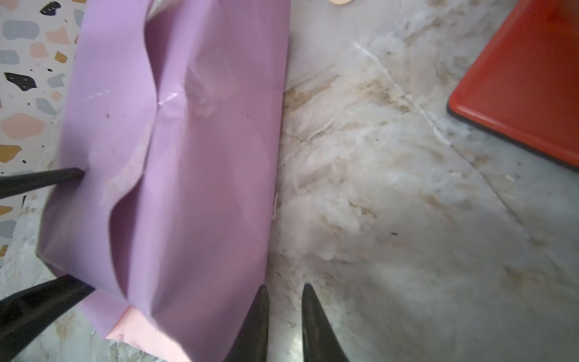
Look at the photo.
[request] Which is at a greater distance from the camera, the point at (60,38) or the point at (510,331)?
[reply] The point at (60,38).
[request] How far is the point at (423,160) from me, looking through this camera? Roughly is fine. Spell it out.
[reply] Eleven centimetres.
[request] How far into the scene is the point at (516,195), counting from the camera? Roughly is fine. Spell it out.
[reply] Nine centimetres.
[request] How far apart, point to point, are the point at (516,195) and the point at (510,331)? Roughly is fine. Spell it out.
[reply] Five centimetres.
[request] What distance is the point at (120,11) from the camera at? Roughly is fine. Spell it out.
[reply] Eleven centimetres.
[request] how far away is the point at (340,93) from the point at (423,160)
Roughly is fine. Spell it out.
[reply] Six centimetres.
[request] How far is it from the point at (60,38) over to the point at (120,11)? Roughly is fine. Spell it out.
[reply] Sixty-three centimetres.
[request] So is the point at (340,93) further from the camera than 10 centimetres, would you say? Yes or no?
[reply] Yes.
